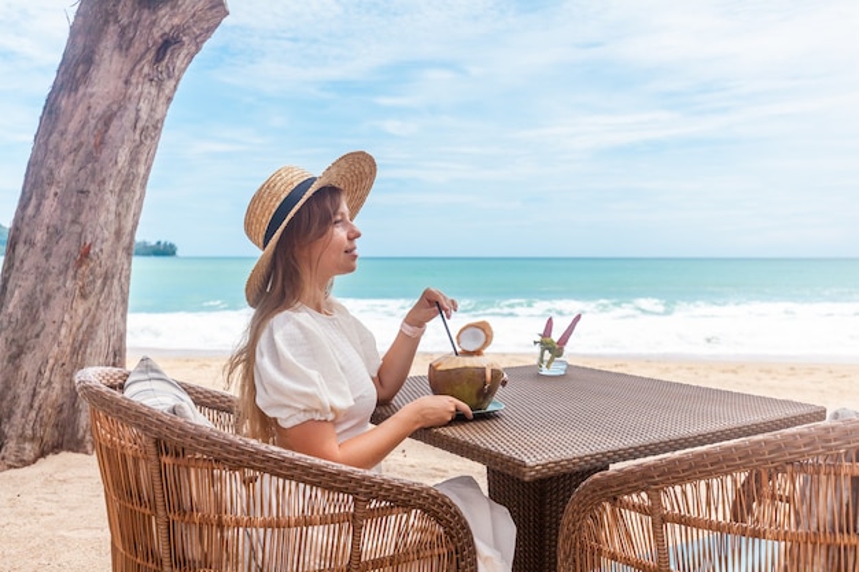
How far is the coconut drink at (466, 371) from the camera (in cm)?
177.7
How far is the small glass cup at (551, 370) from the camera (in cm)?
248.2
